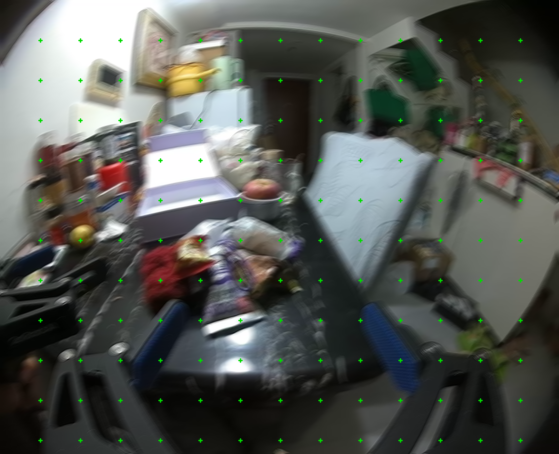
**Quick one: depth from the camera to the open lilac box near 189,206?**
approx. 39.8 cm

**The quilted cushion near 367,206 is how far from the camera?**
approx. 49.2 cm

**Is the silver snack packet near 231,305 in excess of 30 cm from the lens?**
no

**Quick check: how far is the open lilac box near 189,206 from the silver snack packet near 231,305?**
approx. 24.7 cm

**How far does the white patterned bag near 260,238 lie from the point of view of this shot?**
approx. 28.5 cm

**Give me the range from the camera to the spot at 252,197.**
approx. 42.8 cm

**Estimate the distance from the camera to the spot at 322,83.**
approx. 297.0 cm

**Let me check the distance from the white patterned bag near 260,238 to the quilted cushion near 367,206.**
approx. 33.0 cm

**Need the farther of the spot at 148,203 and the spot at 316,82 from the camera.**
the spot at 316,82

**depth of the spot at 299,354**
approx. 19.5 cm

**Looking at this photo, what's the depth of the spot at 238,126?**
approx. 117.7 cm

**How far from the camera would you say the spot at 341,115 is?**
approx. 205.3 cm

